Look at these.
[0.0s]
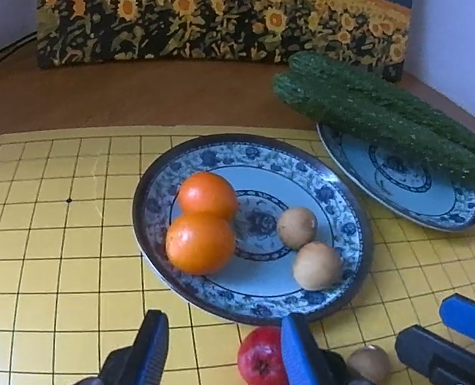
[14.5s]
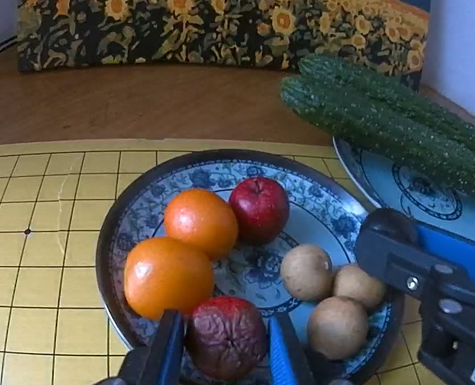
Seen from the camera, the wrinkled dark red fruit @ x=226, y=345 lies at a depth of 4.2 inches.
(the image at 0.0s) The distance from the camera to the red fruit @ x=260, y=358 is 5.3 inches.
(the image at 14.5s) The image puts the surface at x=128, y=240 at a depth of 6.2 inches.
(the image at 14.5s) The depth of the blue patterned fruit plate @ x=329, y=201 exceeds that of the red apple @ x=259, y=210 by 1.7 inches.
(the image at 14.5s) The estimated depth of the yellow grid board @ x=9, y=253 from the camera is 5.8 inches.
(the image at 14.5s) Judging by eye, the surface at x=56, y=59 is 11.7 inches from the camera.
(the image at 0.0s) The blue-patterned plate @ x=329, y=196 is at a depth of 9.5 inches.
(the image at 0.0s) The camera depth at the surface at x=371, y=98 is 11.8 inches.
